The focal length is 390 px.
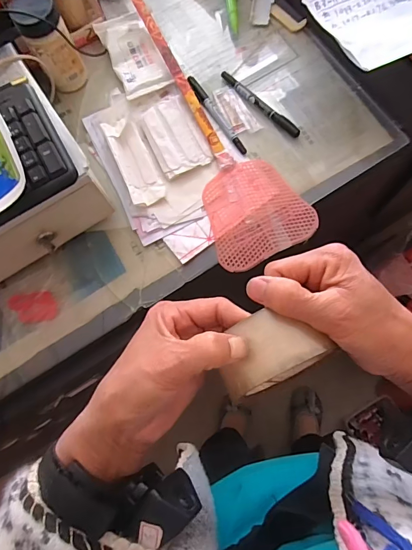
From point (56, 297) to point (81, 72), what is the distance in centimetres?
31.1

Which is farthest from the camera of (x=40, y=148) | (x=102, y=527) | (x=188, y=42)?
(x=188, y=42)

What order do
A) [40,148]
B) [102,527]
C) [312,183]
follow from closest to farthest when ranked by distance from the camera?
1. [102,527]
2. [40,148]
3. [312,183]

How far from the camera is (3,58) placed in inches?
17.27

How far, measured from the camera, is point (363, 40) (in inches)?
16.98

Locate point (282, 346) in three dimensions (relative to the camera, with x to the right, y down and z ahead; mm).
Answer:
(48, 45, 244)

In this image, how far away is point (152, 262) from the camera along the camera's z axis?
48.7 centimetres

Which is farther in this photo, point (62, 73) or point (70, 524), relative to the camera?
point (62, 73)

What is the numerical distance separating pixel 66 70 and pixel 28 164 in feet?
0.713

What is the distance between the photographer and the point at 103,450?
0.791 ft

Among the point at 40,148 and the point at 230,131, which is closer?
the point at 40,148

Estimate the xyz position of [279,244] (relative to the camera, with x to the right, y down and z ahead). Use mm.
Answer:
(91, -38, 479)

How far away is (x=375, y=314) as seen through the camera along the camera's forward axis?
232 mm

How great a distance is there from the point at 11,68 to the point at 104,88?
0.137m

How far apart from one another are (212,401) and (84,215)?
0.789 meters

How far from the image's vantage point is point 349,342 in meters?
0.237

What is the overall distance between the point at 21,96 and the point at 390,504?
18.76 inches

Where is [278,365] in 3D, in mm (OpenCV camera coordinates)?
(45, 56, 243)

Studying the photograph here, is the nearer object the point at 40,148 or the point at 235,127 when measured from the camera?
the point at 40,148

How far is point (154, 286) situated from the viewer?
478 millimetres

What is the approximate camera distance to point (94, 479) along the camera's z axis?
0.790ft

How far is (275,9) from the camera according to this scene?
55.7 cm

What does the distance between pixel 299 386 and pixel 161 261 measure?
869 mm
